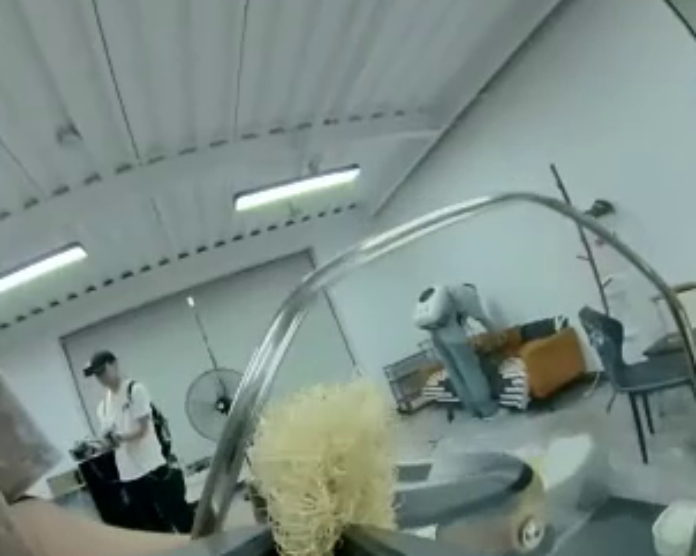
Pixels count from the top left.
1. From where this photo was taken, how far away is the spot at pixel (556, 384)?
The depth is 2.68 m.
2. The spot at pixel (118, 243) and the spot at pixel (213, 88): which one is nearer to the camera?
It's the spot at pixel (213, 88).
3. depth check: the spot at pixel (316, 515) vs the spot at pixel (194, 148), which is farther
The spot at pixel (194, 148) is further away.
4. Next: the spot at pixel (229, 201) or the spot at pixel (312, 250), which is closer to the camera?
Should be the spot at pixel (229, 201).
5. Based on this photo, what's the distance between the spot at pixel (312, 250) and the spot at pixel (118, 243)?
approx 2.50 m
